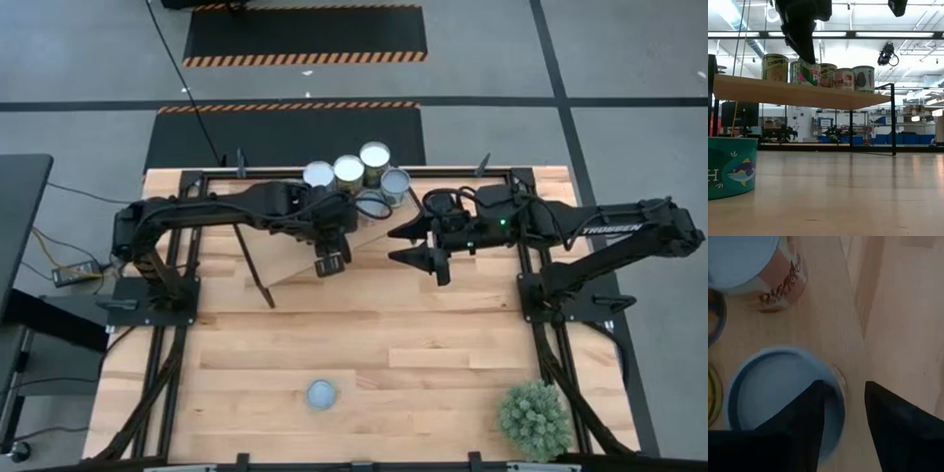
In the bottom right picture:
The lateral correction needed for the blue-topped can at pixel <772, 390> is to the left.
